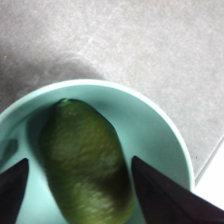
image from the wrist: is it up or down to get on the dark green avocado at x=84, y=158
up
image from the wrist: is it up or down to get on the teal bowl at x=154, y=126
up
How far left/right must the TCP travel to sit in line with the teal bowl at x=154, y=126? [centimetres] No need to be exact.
right by 4 centimeters
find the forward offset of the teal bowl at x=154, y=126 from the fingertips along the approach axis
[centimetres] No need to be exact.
1 centimeter
